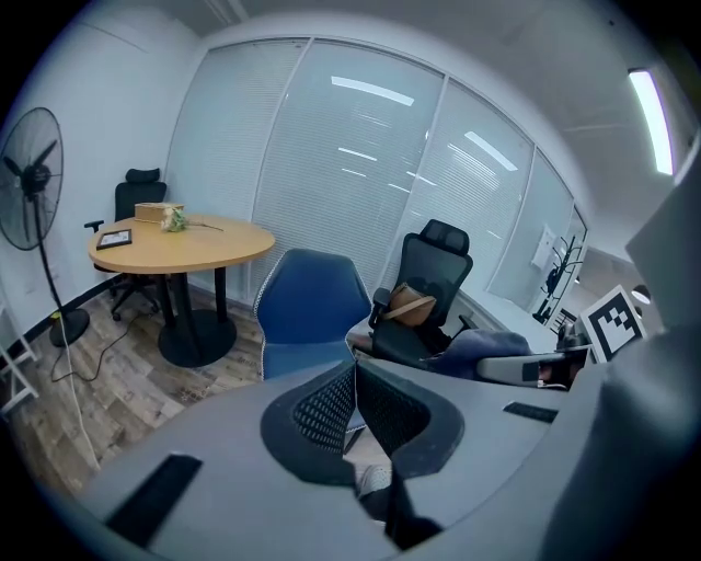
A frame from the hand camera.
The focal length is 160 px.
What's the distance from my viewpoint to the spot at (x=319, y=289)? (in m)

0.602 m

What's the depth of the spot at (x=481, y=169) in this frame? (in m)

0.949 m

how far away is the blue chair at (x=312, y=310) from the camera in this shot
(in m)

0.609 m

